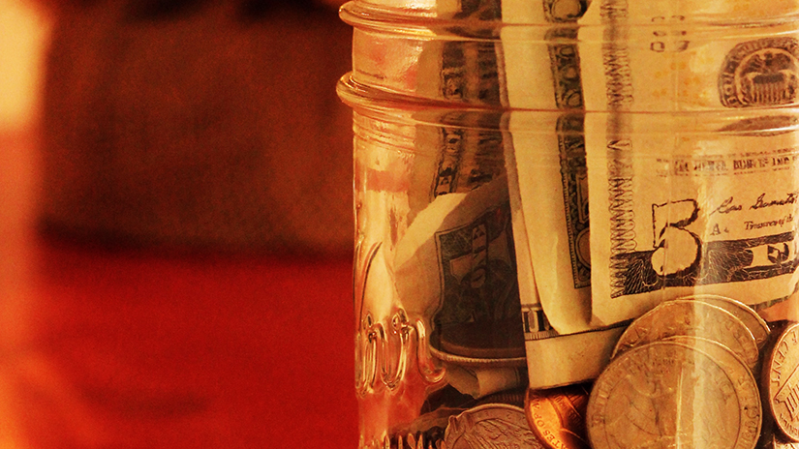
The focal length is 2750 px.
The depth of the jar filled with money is 40 cm.
